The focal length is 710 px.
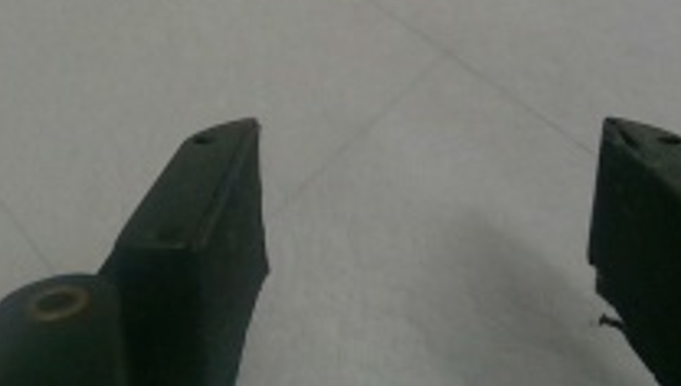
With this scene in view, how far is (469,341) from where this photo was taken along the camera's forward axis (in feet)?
0.430

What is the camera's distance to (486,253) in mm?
137

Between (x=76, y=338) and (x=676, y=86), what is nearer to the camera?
(x=76, y=338)

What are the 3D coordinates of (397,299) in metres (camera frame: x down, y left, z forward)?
(0.020, -0.011, 0.137)

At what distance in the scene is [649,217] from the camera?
8.4 cm

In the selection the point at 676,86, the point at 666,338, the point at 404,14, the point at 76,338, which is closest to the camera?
the point at 76,338

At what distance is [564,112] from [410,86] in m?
0.033

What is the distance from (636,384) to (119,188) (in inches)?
4.35

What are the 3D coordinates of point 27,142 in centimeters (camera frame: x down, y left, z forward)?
(-1.2, 7.3, 16.8)

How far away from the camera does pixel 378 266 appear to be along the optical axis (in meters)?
0.140

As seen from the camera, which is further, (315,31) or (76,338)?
(315,31)

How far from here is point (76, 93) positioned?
0.564ft

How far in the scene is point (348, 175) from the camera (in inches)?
5.89

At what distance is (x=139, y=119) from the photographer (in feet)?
0.542

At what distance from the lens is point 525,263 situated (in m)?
0.135

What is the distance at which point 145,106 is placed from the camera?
16.7cm

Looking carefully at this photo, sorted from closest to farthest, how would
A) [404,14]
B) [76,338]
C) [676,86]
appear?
[76,338] → [676,86] → [404,14]

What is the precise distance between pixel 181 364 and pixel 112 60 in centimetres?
11.9

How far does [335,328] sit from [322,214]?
0.93 inches

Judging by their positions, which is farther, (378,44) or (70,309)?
(378,44)

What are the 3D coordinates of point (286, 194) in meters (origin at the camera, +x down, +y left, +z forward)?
(0.000, 0.011, 0.150)

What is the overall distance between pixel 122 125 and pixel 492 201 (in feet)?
0.281
